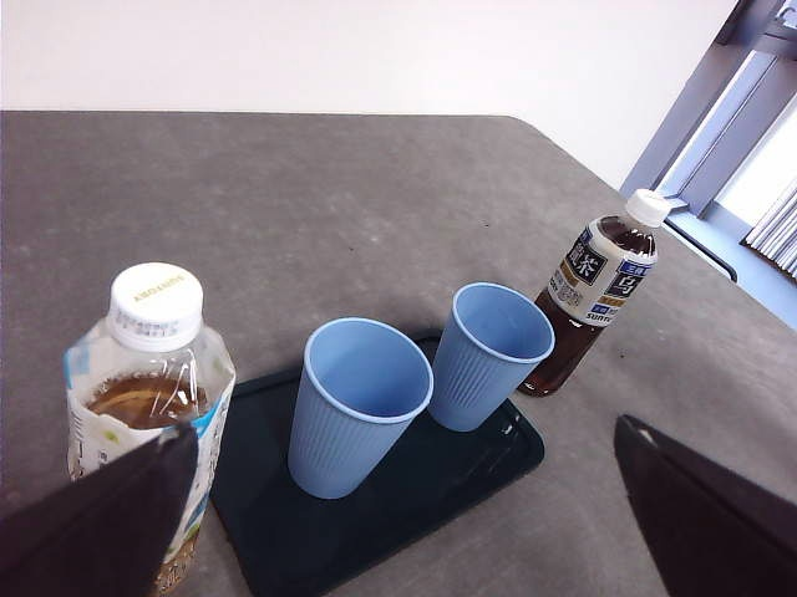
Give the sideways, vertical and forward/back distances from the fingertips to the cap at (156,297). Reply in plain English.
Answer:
0.089m left, 0.002m up and 0.080m forward, relative to the hand.
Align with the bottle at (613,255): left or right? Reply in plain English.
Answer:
Right for the bottle at (613,255).
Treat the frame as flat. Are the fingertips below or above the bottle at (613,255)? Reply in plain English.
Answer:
The fingertips appear below the bottle at (613,255) in the frame.
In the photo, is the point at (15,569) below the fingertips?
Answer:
Yes.
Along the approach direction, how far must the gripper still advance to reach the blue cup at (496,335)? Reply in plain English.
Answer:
0.330m.
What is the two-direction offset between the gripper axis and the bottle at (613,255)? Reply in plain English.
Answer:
In the tool frame, pointing the fingers straight at the bottle at (613,255) calls for a shift of 0.156m right and 0.050m down.
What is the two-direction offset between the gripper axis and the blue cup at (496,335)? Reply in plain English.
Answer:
To line the gripper up with the blue cup at (496,335) in its own frame, it should move 0.073m right and 0.124m down.
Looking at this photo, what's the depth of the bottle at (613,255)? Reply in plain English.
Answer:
0.435m.
